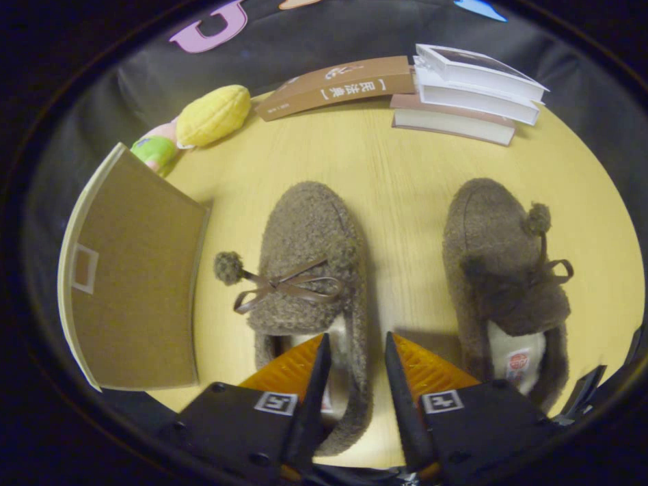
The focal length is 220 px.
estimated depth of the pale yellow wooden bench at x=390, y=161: 10 in
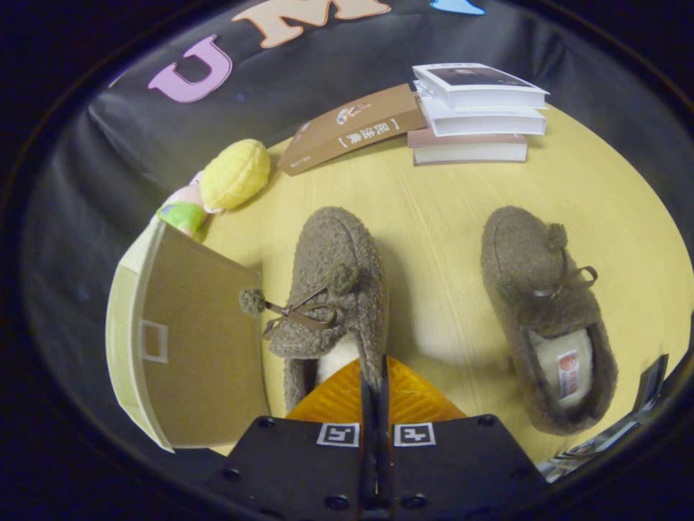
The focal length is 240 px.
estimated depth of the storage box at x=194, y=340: 7 in
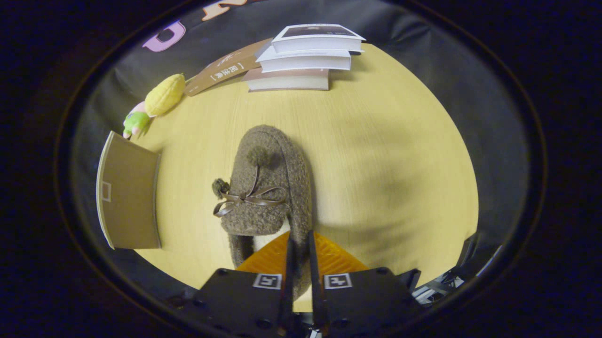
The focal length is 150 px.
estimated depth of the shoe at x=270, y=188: 6 in
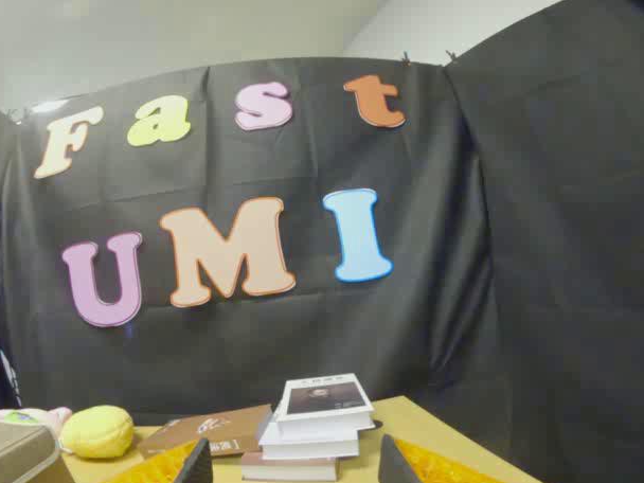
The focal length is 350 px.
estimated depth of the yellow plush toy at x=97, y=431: 19 in
